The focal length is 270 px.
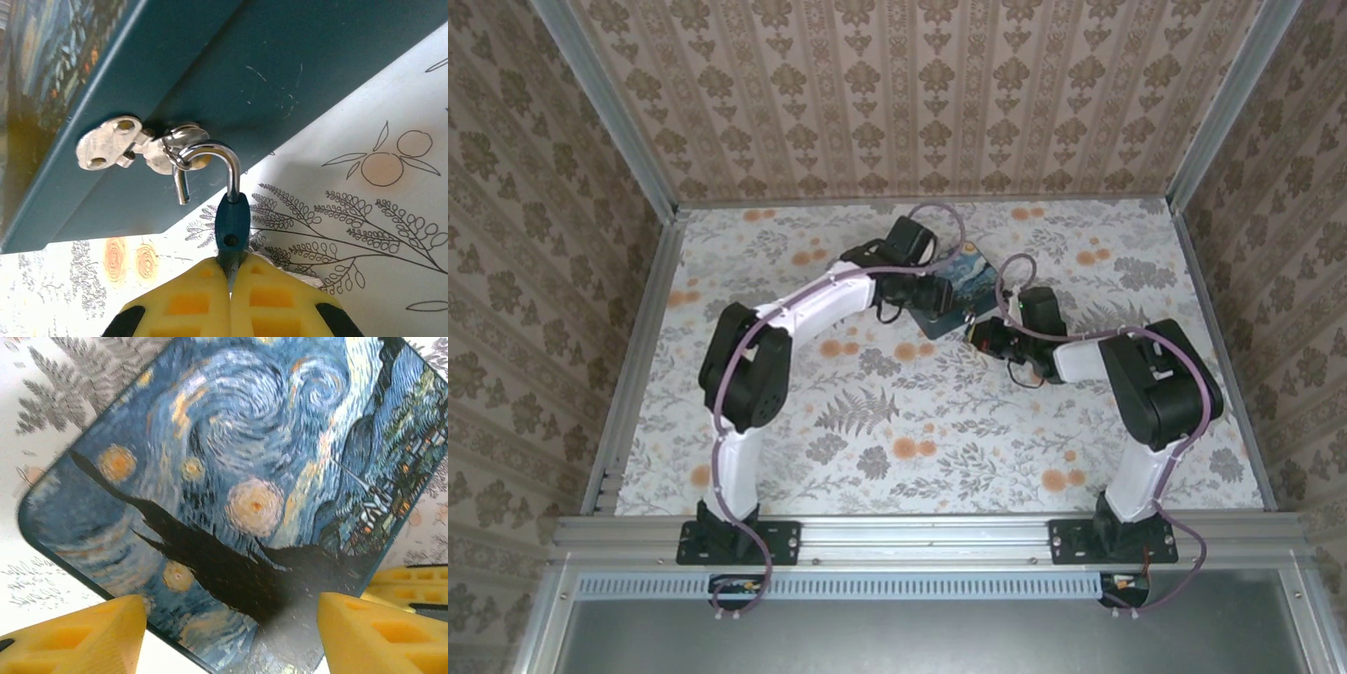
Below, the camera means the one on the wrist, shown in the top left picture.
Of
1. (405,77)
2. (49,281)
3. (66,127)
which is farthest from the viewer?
(49,281)

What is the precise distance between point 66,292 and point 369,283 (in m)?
0.27

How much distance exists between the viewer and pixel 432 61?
7.7 centimetres

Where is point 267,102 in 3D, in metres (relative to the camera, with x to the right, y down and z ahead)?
(0.012, -0.020, 0.081)

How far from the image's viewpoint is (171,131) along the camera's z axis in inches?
2.90

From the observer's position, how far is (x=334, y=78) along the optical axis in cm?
8.2

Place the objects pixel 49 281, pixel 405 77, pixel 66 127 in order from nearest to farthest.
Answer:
pixel 66 127
pixel 405 77
pixel 49 281

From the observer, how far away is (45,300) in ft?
0.96

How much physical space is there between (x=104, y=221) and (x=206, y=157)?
5.9cm

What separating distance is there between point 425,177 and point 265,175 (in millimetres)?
55

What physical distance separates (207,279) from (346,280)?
46 millimetres

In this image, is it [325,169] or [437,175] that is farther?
[325,169]

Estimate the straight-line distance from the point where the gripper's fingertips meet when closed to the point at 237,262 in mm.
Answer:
10

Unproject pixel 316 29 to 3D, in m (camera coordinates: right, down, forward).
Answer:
(0.021, -0.032, 0.063)

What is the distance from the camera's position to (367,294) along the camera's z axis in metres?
0.08

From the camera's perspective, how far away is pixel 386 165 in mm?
83

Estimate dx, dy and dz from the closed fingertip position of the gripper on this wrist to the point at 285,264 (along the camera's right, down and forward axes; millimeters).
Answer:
(21, 0, 9)

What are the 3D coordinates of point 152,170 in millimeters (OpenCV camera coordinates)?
(-25, 1, 92)

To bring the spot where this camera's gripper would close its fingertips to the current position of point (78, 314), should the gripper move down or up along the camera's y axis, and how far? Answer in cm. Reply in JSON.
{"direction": "down", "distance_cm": 8.6}

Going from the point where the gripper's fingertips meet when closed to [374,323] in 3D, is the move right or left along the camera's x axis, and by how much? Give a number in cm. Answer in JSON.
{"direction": "right", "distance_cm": 4.3}

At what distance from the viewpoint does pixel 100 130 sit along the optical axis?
6.0 cm

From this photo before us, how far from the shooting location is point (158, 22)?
0.148ft

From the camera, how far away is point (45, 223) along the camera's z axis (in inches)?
3.50

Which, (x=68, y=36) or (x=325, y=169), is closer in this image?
(x=68, y=36)

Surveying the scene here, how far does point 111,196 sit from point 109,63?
0.200ft

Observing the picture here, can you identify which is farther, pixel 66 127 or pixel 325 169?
pixel 325 169
